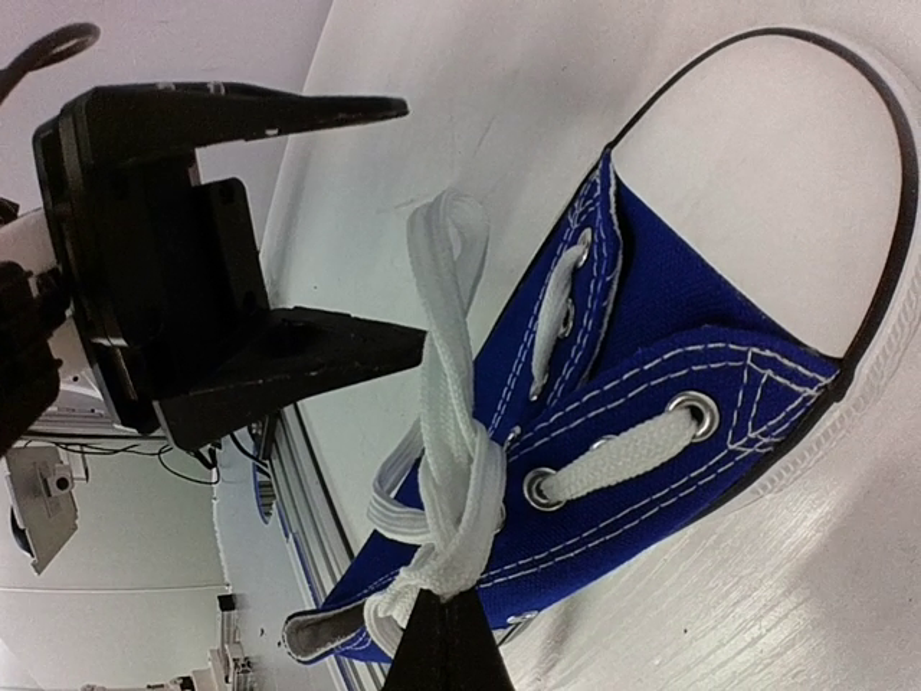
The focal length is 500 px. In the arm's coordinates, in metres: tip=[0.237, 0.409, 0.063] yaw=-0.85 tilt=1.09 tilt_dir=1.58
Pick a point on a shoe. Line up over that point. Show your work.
Shoe: pixel (701, 327)
Where the gripper would land: (505, 583)
Gap right in the image ≈ 0.046 m
Gap up in the image ≈ 0.050 m
Image right, in the arm's axes = (cos(yaw), sin(yaw)) = (cos(-0.85), sin(-0.85)) = (0.660, -0.751)
Image up, in the arm's axes = (-sin(yaw), cos(yaw)) = (0.751, 0.660)
Move = gap right × image right + gap up × image up = 0.046 × (0.660, -0.751) + 0.050 × (0.751, 0.660) = (0.068, -0.002) m
Goal = tip + move = (0.237, 0.409) + (0.068, -0.002) = (0.305, 0.407) m
Distance to move = √(0.068² + (-0.002)²) = 0.068 m
Already lined up (within 0.02 m)? 0.068 ≥ 0.02, so no
